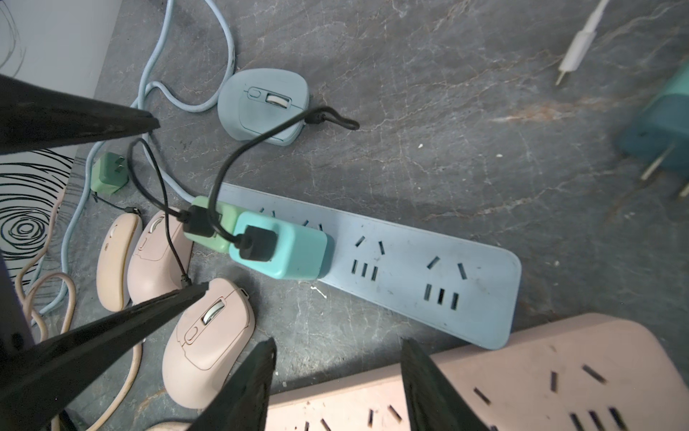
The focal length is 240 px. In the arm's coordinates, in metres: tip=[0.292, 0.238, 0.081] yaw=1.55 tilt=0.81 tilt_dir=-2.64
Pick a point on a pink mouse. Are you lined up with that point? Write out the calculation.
Pink mouse: pixel (209, 335)
Spot straight below the gripper: (389, 320)
Offset right in the picture ≈ -0.131 m
Offset up in the picture ≈ -0.017 m
Picture right, in the arm's axes = (cos(yaw), sin(yaw)) = (cos(1.55), sin(1.55)) = (0.021, 1.000)
Picture up, in the arm's axes = (-sin(yaw), cos(yaw)) = (-1.000, 0.021)
Move = offset right · picture right + offset up · picture up = -0.131 · (0.021, 1.000) + (-0.017) · (-1.000, 0.021) = (0.014, -0.131) m
New position = tip + move = (0.292, 0.238) + (0.014, -0.131) = (0.306, 0.107) m
Length of the move = √(0.014² + (-0.131)²) = 0.132 m
Lined up (within 0.02 m)? 0.132 ≥ 0.02, so no
